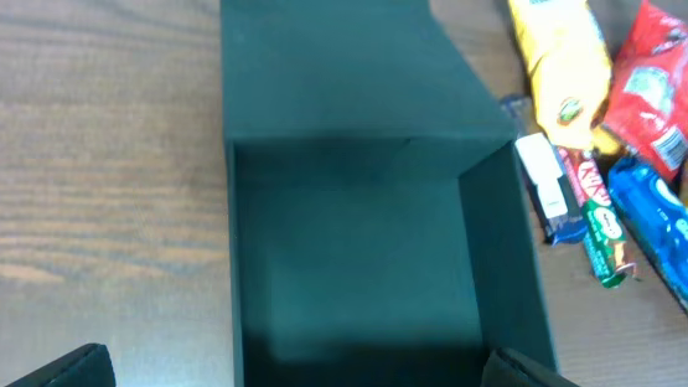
20 inches forward along the gripper axis — would that still leave it short of the blue cookie packet near (x=653, y=212)? Answer yes or no.
no
Compute the x-y correction (gripper frame, no approach) needed to point the gripper at the yellow snack packet near (x=559, y=36). Give it in inches. Round it.
The in-plane displacement between the gripper axis and the yellow snack packet near (x=559, y=36) amounts to 9 inches to the right and 3 inches up.
Exercise: find the lateral displacement from the fingertips to the blue cookie packet near (x=653, y=212). Give it in inches. Round it.
In the left-right direction, the blue cookie packet near (x=653, y=212) is displaced from the claw by 12 inches to the right.
How far to go forward till I'm level with the yellow snack packet near (x=559, y=36) (inches)? Round it.
Along where the gripper points, the separation between its tips and the yellow snack packet near (x=559, y=36) is 12 inches.
